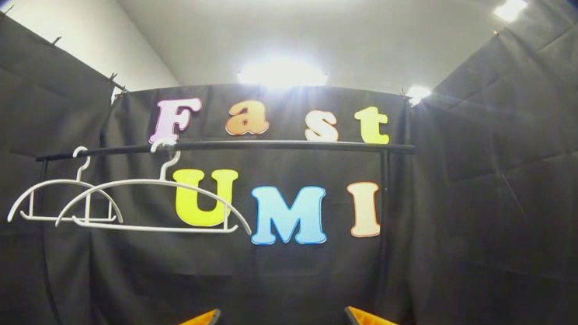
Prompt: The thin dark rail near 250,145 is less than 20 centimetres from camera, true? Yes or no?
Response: No.

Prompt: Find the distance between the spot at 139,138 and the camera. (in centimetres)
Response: Roughly 117.7 centimetres.

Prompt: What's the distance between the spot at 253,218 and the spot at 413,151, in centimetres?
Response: Roughly 82.8 centimetres.

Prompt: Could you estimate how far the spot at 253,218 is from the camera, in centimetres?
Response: Roughly 107.3 centimetres.

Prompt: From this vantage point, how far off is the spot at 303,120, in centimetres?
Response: Roughly 130.1 centimetres.

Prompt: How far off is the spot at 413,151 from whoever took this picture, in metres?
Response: Roughly 0.404 metres.

